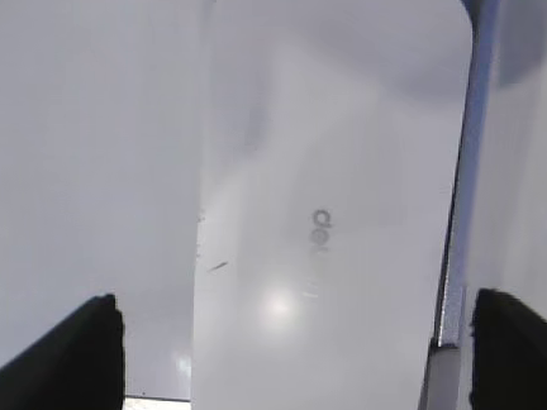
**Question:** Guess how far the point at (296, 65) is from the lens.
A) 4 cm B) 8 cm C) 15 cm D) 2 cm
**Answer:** C) 15 cm

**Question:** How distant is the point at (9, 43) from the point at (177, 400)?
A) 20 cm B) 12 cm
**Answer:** B) 12 cm

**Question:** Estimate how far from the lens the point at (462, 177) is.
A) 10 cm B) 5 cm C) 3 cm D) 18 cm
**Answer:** D) 18 cm

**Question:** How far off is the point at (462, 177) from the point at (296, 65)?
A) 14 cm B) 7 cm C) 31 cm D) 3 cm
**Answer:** B) 7 cm

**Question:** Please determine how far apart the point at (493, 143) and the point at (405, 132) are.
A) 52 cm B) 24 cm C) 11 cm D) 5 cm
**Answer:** D) 5 cm

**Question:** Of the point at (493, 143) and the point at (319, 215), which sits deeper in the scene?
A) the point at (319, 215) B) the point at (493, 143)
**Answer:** B) the point at (493, 143)

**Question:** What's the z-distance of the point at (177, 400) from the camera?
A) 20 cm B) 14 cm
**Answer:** A) 20 cm

